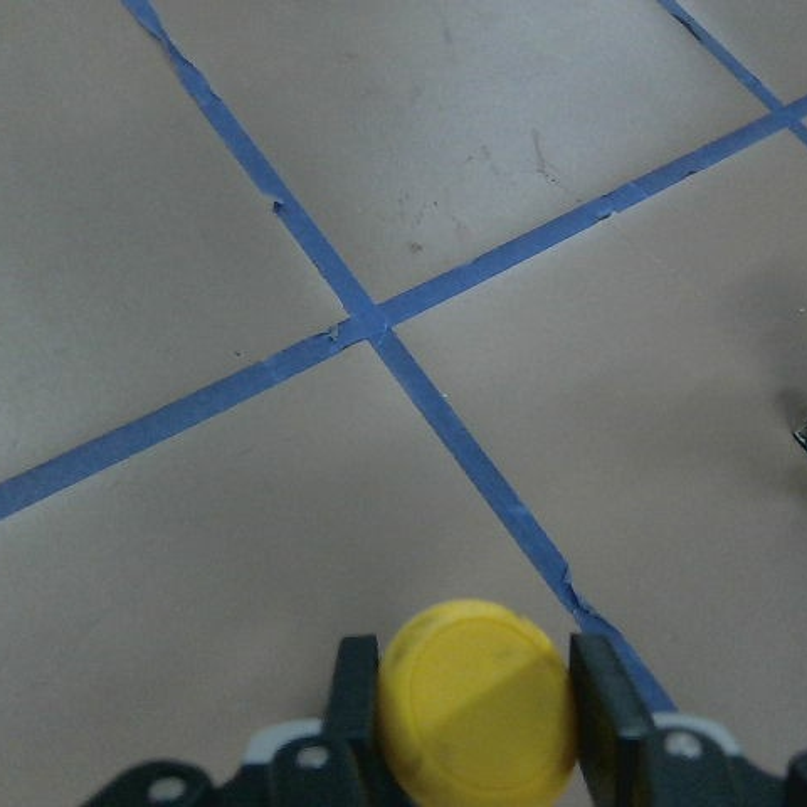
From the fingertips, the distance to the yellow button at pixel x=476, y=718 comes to 2.2 cm.
